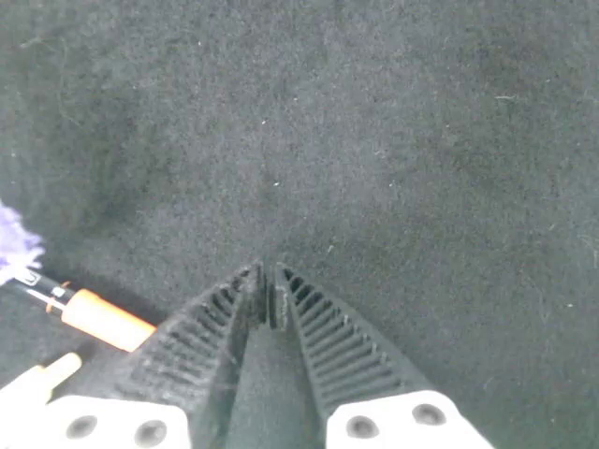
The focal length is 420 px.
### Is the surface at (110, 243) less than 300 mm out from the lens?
yep

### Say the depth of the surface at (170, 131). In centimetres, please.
13.8 cm

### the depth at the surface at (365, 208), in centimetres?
14.1 cm

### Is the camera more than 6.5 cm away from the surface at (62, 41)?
yep

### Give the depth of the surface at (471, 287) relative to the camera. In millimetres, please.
143 mm

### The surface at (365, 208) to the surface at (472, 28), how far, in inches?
2.9 in

